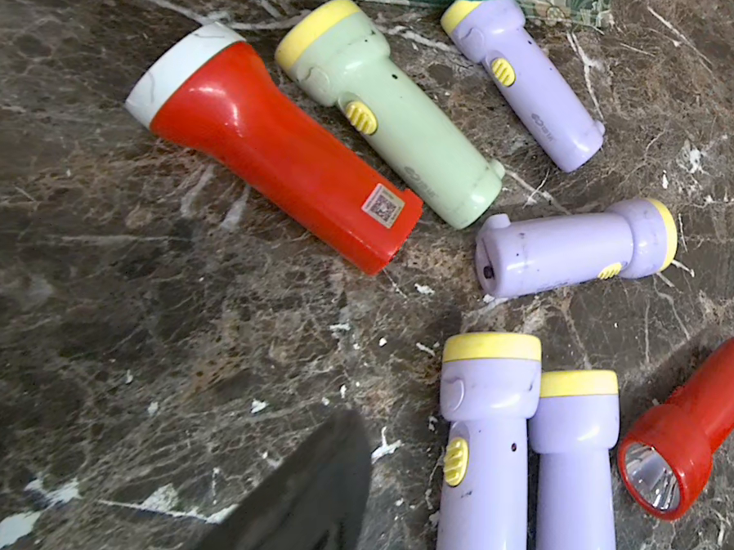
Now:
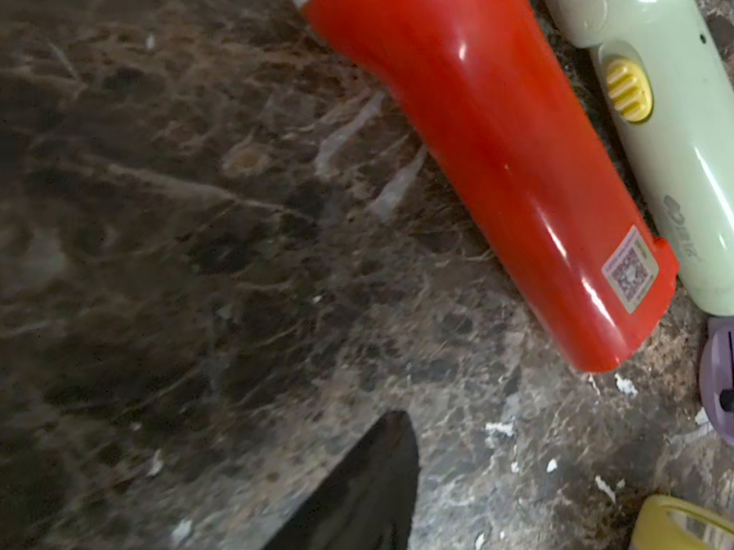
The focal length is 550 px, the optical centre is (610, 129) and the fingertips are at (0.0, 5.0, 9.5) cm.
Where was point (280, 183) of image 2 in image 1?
[163, 225]
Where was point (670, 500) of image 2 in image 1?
[462, 333]
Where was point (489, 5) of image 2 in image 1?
[249, 98]
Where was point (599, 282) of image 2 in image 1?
[360, 217]
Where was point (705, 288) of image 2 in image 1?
[448, 212]
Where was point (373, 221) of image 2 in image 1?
[225, 232]
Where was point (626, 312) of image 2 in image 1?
[386, 228]
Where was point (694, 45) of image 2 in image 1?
[389, 81]
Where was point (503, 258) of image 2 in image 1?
[315, 233]
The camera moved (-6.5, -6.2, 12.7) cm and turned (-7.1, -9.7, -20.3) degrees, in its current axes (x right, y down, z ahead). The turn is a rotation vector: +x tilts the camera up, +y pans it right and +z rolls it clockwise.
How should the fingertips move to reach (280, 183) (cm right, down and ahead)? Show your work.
Match in image 1: (163, 225)
Lens distortion: small
Without the rotation = (163, 225) rotated by (7.1, 9.7, 20.3) degrees = (304, 23)
Disparity in y = 23 - 183 = -160 px
Pixels from centre = 23 - 129 = -106 px
Depth = (focal length · move down - pixels from centre · move ahead) / disparity = (550 · (-6.2) - (-106) · 12.7) / (-160) = (-3410 - (-1346.2)) / (-160) = -2063.8 / (-160) = 12.9 cm
Right of the camera = (x - centre x) · depth / focal length = (280 - 610) · 12.9 / 550 = -7.7 cm
Down from the camera = (y - centre y) · depth / focal length = (183 - 129) · 12.9 / 550 = 1.3 cm
From the fingertips = (right, down, depth) - fingertips = (-7.7, 1.3, 12.9) - (0.0, 5.0, 9.5) = (-7.7, -3.7, 3.4) cm
Between the fingers? no
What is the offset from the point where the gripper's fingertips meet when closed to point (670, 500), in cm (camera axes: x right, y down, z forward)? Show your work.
Match in image 1: (462, 333)
Lens distortion: small
Without the rotation = (462, 333) rotated by (7.1, 9.7, 20.3) degrees = (514, 210)
Disparity in y = 210 - 500 = -290 px
Pixels from centre = 210 - 129 = 81 px
Depth = (focal length · move down - pixels from centre · move ahead) / disparity = (550 · (-6.2) - 81 · 12.7) / (-290) = (-3410 - 1028.7) / (-290) = -4438.7 / (-290) = 15.3 cm
Right of the camera ≈ 1.7 cm
Down from the camera ≈ 9.7 cm
From the fingertips = (right, down, depth) - fingertips = (1.7, 9.7, 15.3) - (0.0, 5.0, 9.5) = (1.7, 4.7, 5.8) cm
Between the fingers? no
